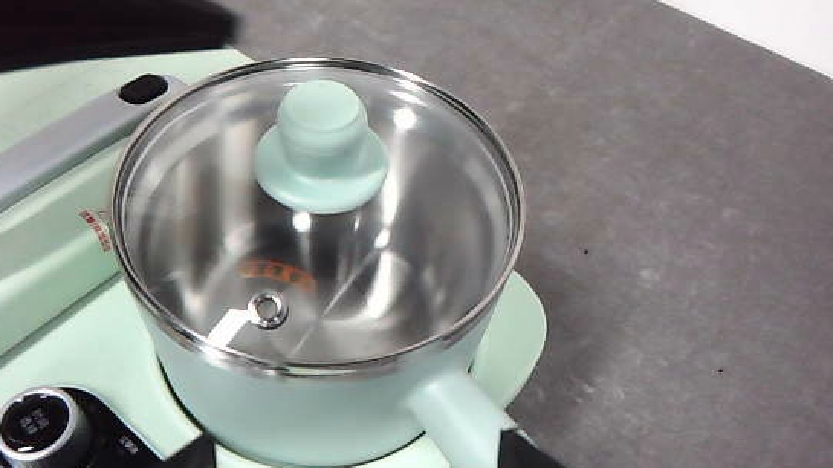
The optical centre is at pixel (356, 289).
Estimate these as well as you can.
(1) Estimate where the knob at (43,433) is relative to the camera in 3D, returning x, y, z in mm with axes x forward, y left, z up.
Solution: [277, 125, -58]
